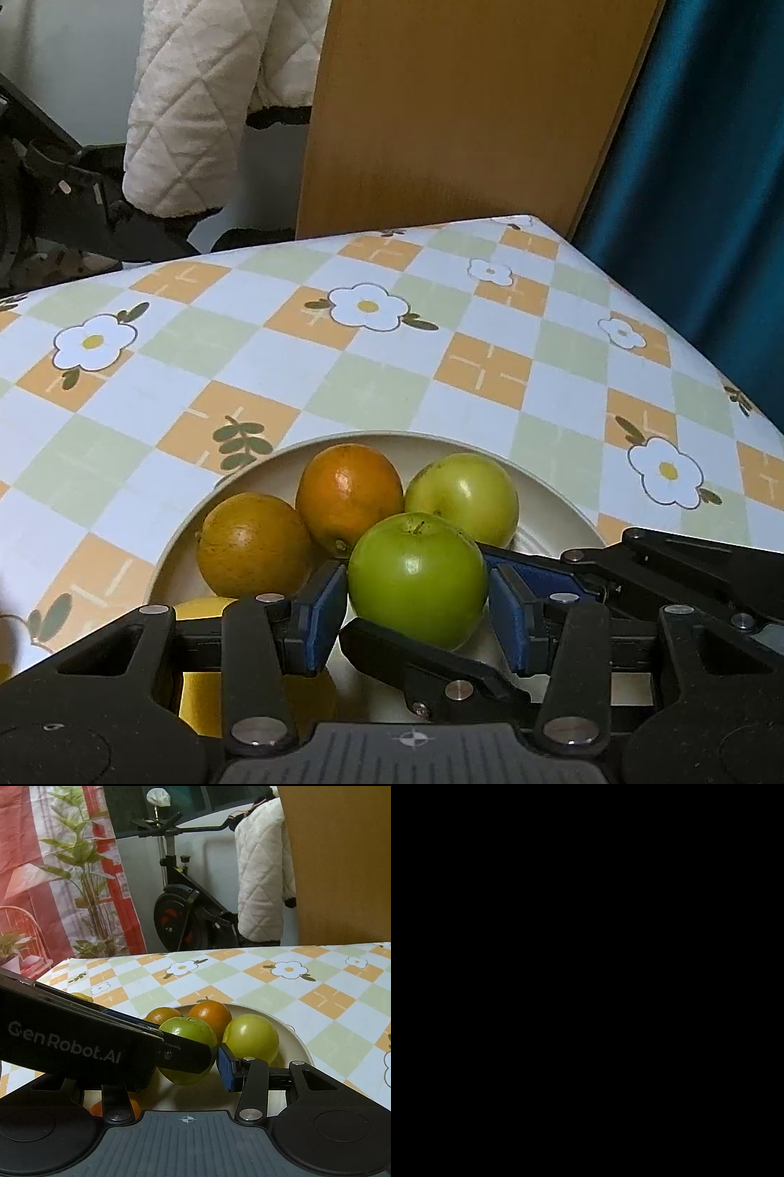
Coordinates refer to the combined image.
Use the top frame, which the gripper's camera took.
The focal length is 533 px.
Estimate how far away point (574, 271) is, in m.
0.448
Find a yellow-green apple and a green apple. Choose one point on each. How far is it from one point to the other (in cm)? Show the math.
Yellow-green apple: at (463, 495), depth ≈ 19.9 cm
Green apple: at (418, 574), depth ≈ 14.0 cm
Difference in the image plane ≈ 2.4 cm
Depth difference = 19.9 − 14.0 = 5.9 cm
Straight-line distance = √(difference in the image plane² + depth difference²) = √(2.4² + 5.9²) = 6.4 cm
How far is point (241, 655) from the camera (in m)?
0.079
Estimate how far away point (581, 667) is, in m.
0.074
